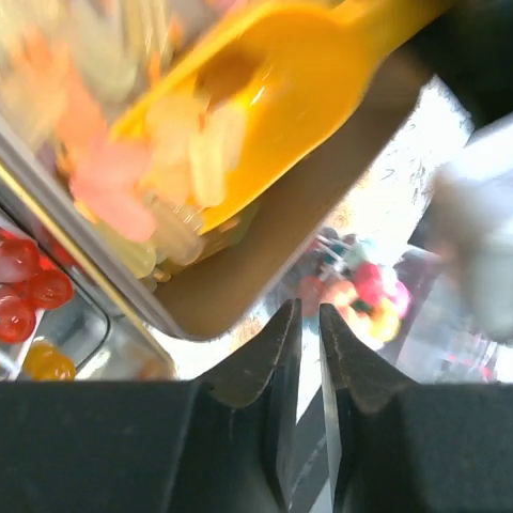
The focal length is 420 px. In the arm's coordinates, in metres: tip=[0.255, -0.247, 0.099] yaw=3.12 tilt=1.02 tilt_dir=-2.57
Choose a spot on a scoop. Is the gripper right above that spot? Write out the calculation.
Scoop: at (292, 63)
Where the gripper would land: (262, 293)
Error right in the picture ≈ 0.043 m
Error up in the picture ≈ 0.083 m
Picture right, in the arm's axes = (cos(yaw), sin(yaw)) = (cos(3.12), sin(3.12)) = (-1.000, 0.022)
Picture up, in the arm's axes = (-sin(yaw), cos(yaw)) = (-0.022, -1.000)
Move = error right × picture right + error up × picture up = 0.043 × (-1.000, 0.022) + 0.083 × (-0.022, -1.000) = (-0.045, -0.082) m
New position = tip + move = (0.255, -0.247) + (-0.045, -0.082) = (0.210, -0.329) m
Distance to move = √((-0.045)² + (-0.082)²) = 0.094 m
Lined up (within 0.02 m)? 0.094 ≥ 0.02, so no
